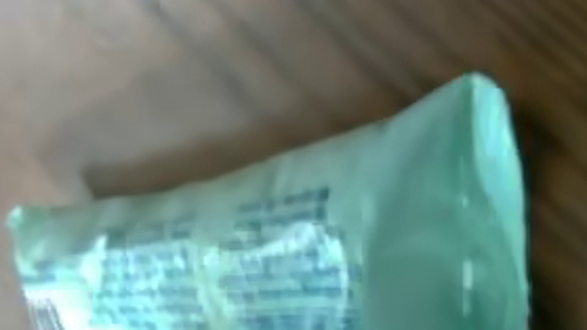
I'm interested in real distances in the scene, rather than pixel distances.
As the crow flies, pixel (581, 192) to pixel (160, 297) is 6.6cm.
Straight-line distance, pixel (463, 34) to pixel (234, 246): 4.1cm.
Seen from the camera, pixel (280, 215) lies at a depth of 8.6cm.
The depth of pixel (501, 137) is 7.3cm.
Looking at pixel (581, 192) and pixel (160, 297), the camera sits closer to pixel (581, 192).
